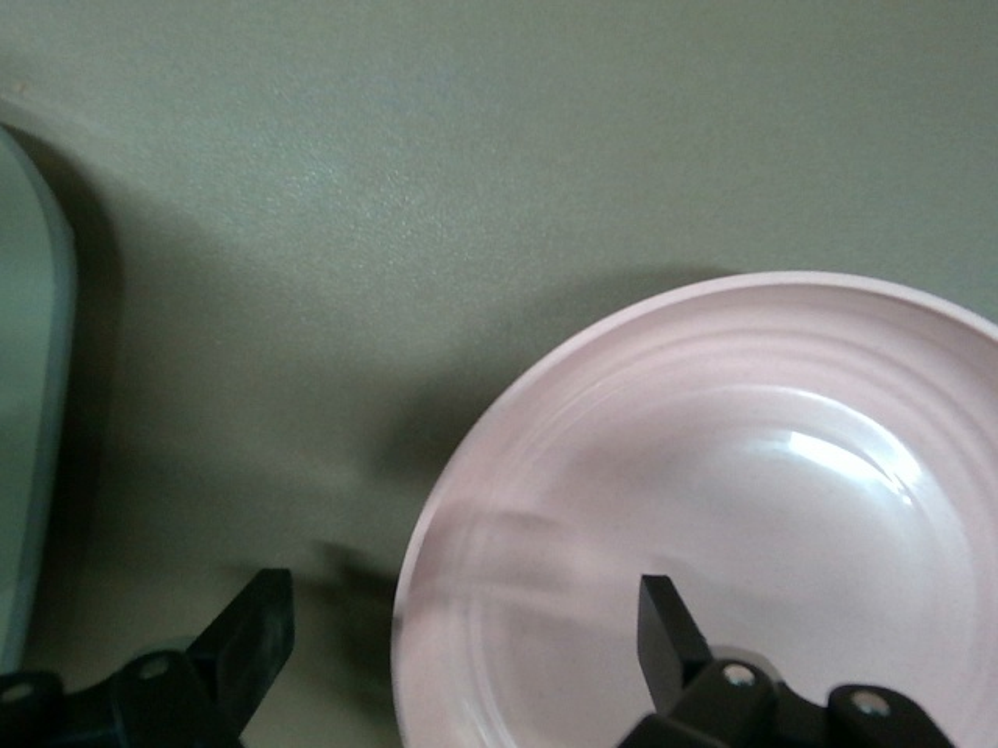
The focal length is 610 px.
In the photo, the pink plate at (733, 501) is found to the right of the gripper.
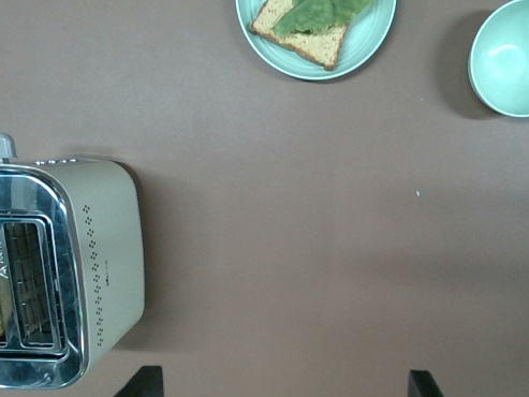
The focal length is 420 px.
In the photo, the toaster at (58, 275) is found to the left of the gripper.
